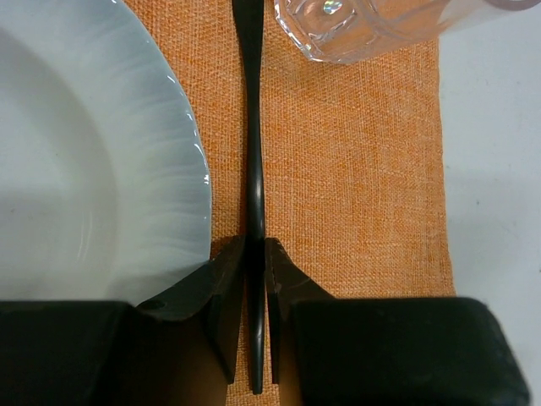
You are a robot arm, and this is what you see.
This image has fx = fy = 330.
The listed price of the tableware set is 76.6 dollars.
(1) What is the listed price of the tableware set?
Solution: 76.6 dollars
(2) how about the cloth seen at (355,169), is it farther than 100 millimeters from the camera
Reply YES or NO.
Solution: YES.
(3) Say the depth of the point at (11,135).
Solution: 102 millimeters.
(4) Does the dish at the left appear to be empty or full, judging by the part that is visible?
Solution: It appears empty.
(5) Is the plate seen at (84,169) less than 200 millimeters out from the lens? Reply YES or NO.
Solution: YES.
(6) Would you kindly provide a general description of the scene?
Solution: A gripper with two dark fingers is positioned around a slender black utensil lying on an orange cloth. Part of a white plate with a rippled rim is visible at the left, and a clear, faceted transparent object is at the top. The cloth rests on a pale surface.
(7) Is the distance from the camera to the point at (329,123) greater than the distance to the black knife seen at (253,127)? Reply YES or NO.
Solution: YES.
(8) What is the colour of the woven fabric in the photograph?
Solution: The woven fabric is orange.
